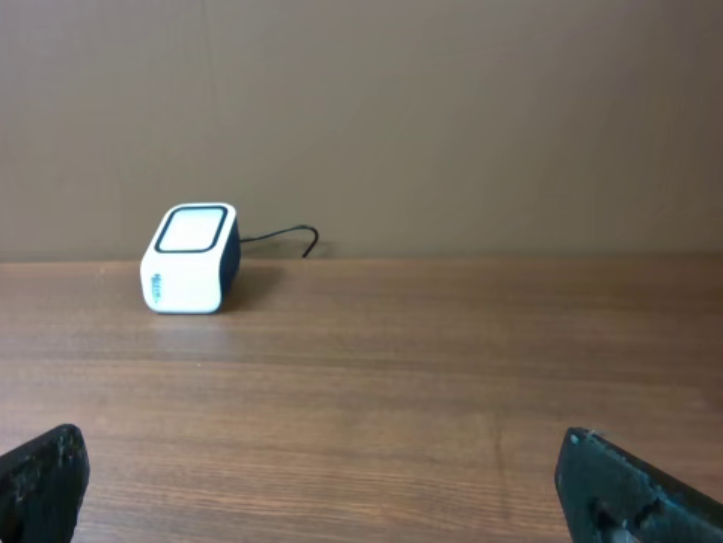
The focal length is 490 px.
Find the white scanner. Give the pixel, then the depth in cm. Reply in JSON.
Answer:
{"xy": [192, 258], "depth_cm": 50.4}

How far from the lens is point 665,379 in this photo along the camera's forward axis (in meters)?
0.41

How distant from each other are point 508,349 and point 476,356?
31 mm

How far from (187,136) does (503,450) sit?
497 millimetres

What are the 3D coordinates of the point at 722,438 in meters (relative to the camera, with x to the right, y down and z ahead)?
(0.243, 0.113, 0.349)

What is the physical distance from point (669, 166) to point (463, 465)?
452 mm

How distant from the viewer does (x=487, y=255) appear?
2.098 ft

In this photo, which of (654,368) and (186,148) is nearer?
(654,368)

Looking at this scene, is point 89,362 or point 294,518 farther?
point 89,362

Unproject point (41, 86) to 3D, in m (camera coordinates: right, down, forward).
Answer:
(-0.400, -0.231, 0.575)

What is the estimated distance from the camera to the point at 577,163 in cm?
58.6

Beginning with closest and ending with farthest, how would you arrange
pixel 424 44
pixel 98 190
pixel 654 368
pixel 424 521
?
pixel 424 521 → pixel 654 368 → pixel 424 44 → pixel 98 190

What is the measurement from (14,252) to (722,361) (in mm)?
857

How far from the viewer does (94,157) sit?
612mm

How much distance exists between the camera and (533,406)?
0.38 meters

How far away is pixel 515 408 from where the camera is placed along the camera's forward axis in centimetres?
37.9

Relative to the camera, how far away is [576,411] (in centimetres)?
37.5

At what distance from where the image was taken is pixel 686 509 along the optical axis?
0.220 feet
